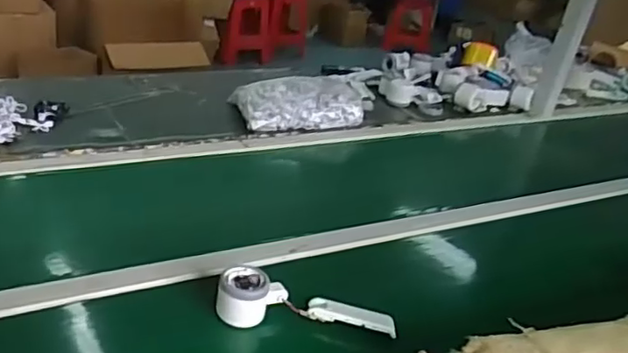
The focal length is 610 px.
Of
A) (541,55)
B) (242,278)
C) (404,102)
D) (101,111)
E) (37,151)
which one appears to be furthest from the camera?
(541,55)

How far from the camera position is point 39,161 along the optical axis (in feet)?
3.17

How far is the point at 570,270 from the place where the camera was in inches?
62.00

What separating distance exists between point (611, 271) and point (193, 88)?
1.01 meters

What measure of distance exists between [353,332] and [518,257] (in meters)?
1.10

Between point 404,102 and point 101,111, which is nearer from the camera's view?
point 101,111

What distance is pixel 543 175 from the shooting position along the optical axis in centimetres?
158.1

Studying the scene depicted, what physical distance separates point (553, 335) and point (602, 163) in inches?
41.73

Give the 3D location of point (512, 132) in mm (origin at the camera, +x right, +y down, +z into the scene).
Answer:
(464, -105, 1591)

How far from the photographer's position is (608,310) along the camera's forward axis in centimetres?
151.7

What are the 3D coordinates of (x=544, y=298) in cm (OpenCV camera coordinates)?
(57.5, 31.6, 169.9)

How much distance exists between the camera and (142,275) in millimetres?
736

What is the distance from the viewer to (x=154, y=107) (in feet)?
4.31

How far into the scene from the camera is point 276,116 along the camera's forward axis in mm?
1239

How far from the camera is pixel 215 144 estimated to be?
1153 mm

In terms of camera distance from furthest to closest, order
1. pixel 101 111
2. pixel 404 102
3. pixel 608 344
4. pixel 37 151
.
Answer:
pixel 404 102 > pixel 101 111 > pixel 37 151 > pixel 608 344

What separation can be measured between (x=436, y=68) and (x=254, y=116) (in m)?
0.67

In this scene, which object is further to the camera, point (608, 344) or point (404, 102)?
point (404, 102)

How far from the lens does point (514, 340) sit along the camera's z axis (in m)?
0.58

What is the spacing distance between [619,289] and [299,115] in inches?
31.62

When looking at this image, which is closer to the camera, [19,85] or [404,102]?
[19,85]

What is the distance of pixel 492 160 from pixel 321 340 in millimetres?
1066

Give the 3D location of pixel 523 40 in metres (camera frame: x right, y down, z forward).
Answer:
(0.576, -0.386, 1.889)
